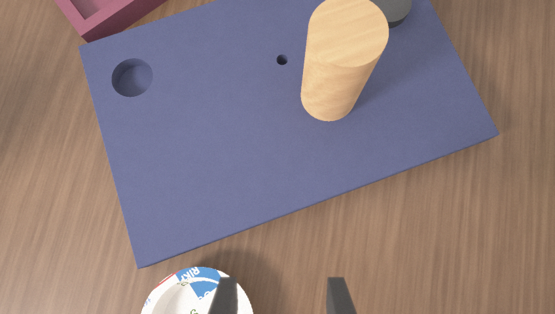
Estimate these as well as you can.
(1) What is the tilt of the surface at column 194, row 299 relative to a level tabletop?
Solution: about 0°
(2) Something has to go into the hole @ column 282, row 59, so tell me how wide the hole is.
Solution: about 7 mm
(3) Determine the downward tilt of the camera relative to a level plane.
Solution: about 78°
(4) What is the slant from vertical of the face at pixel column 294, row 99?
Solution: about 90°
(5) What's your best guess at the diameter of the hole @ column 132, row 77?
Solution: about 23 mm
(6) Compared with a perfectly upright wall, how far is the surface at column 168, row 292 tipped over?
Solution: about 15°
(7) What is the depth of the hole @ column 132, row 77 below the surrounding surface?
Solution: about 9 mm
